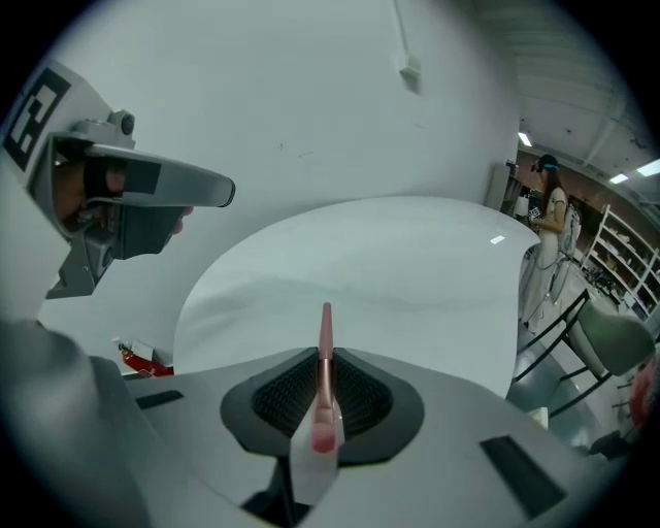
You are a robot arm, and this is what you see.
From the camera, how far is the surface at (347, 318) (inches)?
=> 7.3 in
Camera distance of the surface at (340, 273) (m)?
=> 0.250 m
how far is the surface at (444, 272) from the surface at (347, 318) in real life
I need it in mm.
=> 185 mm
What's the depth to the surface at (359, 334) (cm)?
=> 16.6 cm
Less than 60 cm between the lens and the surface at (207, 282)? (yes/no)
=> yes
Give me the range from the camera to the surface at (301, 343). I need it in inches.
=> 6.5 in
